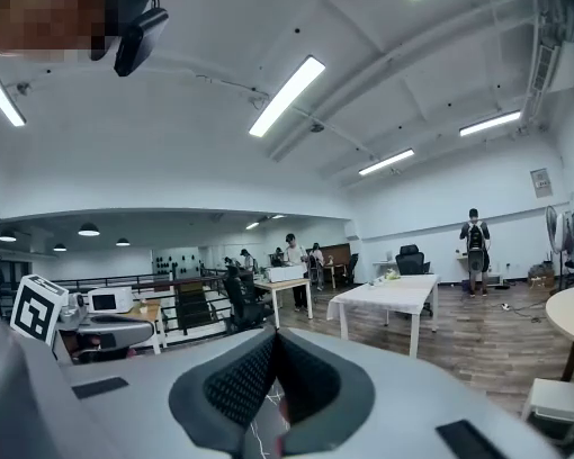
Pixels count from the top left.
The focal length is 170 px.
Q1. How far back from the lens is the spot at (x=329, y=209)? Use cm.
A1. 478.5 centimetres

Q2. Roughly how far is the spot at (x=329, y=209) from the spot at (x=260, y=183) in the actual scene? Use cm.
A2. 217.0 centimetres

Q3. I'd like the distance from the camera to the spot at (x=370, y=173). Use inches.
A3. 183.8 inches

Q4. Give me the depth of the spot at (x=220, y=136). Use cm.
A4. 310.5 centimetres

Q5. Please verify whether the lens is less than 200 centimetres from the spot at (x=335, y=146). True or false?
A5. False

